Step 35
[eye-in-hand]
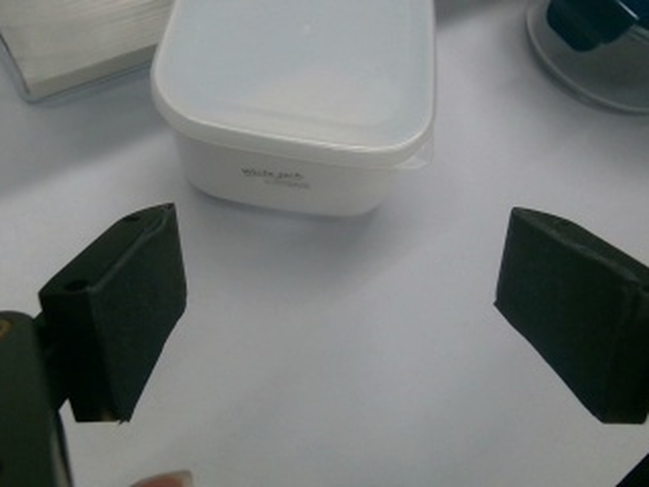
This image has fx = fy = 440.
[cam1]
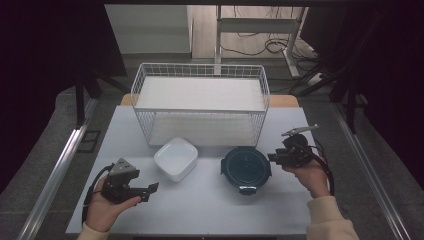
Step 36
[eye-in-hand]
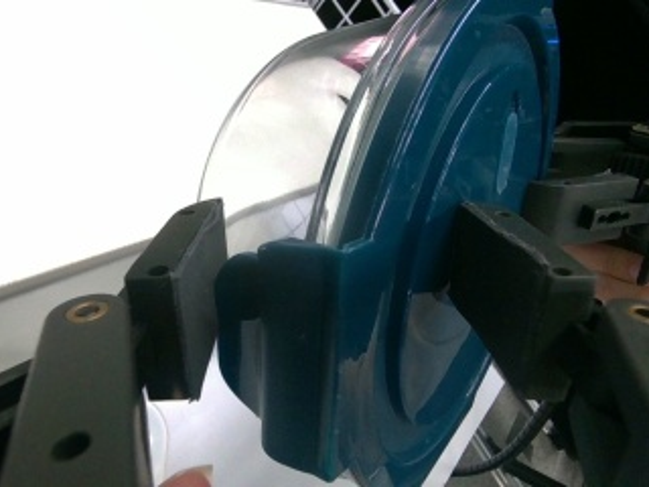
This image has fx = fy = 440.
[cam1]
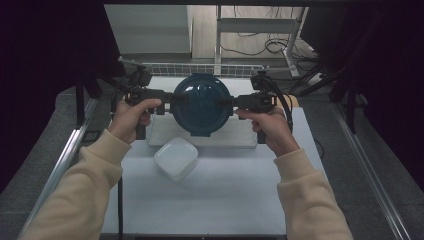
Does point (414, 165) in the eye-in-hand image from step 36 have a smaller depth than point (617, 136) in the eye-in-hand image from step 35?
Yep.
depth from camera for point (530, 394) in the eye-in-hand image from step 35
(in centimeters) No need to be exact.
Approx. 20 cm.
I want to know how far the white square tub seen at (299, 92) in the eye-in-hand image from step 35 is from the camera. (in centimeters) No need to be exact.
Approx. 17 cm.
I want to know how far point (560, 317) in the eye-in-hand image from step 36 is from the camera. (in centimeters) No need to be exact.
Approx. 8 cm.
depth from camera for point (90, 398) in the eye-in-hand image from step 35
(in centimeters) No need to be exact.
Approx. 7 cm.
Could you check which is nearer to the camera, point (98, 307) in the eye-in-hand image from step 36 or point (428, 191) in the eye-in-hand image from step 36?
Point (98, 307) in the eye-in-hand image from step 36.
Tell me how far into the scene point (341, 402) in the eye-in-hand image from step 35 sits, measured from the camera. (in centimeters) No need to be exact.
Approx. 18 cm.
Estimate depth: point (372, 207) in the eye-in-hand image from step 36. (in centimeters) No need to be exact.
Approx. 9 cm.
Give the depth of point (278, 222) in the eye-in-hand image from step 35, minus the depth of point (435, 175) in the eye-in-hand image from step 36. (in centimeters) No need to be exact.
12 cm.
